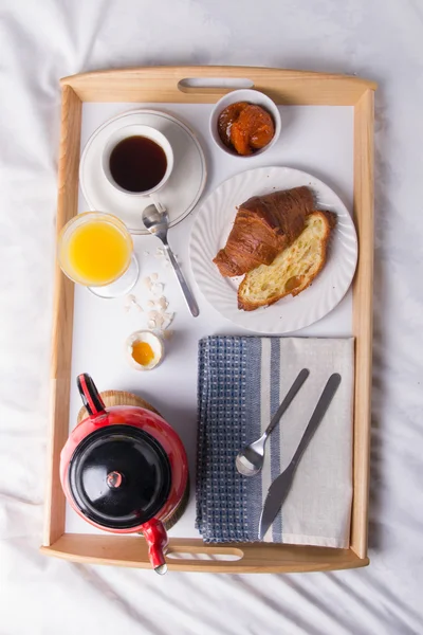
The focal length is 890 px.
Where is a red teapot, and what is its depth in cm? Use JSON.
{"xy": [124, 471], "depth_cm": 91.6}
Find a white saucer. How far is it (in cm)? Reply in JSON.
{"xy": [170, 192], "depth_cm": 106.6}
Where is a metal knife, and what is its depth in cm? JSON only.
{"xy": [290, 472], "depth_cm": 103.7}
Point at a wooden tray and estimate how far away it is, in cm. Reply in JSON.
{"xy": [363, 308], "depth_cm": 104.4}
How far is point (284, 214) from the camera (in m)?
1.040
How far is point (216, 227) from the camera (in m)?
1.068
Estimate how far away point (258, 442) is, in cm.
104.0
